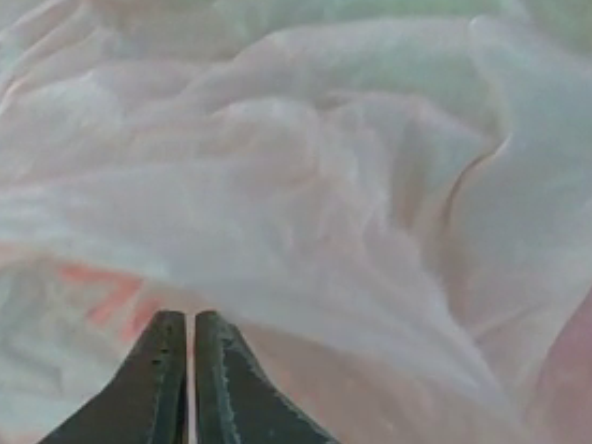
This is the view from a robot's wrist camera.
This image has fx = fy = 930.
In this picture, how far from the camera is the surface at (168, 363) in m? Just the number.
0.114

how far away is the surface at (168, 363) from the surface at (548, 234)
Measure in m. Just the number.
0.100

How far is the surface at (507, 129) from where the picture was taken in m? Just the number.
0.185

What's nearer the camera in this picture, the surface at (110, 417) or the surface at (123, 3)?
surface at (110, 417)

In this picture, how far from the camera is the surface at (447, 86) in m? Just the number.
0.184

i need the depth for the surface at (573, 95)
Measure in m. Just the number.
0.188

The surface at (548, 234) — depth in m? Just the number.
0.189

